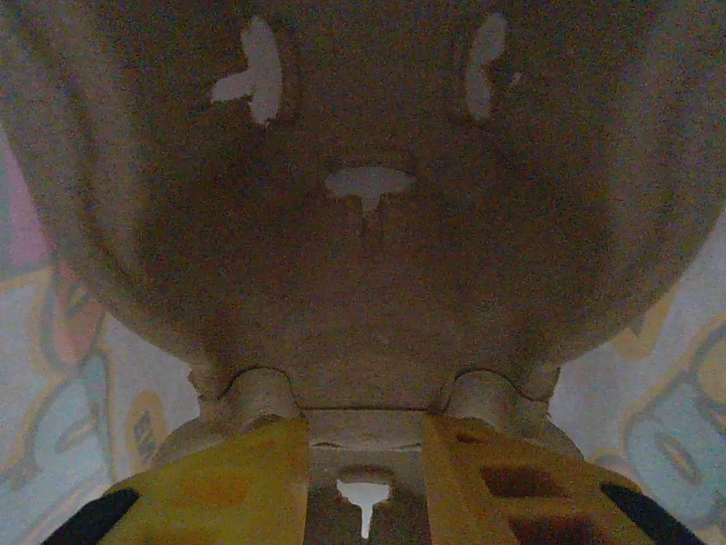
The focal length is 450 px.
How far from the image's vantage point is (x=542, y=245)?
95 millimetres

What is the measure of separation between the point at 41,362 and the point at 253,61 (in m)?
0.13

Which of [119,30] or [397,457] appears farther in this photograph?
[397,457]

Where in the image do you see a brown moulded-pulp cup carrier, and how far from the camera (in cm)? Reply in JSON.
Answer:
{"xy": [363, 284], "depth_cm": 9.9}

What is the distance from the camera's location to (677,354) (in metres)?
0.14

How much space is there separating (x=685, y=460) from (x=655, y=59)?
0.15 meters

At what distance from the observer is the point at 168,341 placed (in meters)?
0.09

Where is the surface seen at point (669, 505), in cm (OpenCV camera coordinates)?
(11.9, 8.8, 16.8)

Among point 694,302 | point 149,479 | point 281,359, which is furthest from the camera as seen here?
point 694,302

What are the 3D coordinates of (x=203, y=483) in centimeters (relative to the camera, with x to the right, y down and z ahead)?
(-2.4, 3.3, 6.9)

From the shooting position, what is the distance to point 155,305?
9.0cm

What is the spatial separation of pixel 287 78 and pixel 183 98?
0.03 m

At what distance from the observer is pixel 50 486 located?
6.84 inches

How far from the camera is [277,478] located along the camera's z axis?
7.0 cm

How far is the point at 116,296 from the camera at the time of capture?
0.284 ft

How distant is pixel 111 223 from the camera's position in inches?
3.23

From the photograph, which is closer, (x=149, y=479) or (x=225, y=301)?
(x=149, y=479)

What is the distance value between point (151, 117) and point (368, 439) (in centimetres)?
7.9
